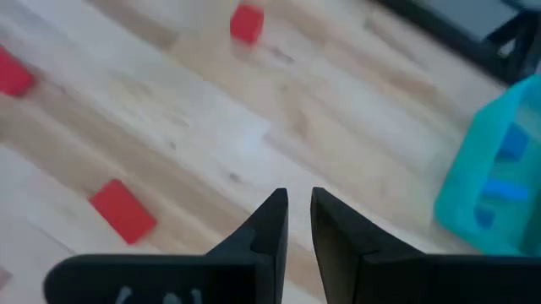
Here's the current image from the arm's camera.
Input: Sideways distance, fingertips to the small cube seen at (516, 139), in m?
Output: Estimate: 0.289 m right.
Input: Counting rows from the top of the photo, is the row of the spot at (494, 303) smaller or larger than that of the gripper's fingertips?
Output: The row number is larger for the spot at (494, 303).
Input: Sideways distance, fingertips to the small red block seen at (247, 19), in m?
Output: Estimate: 0.040 m left.
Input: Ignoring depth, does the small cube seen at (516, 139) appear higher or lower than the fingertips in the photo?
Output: In the photo, the small cube seen at (516, 139) appears higher than the fingertips.
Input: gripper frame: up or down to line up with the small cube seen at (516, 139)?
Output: The gripper should go down.
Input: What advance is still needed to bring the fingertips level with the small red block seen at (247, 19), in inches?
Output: Around 10.2 in forward.
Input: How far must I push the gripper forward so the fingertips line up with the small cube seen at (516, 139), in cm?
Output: 22.2 cm in the pointing direction.
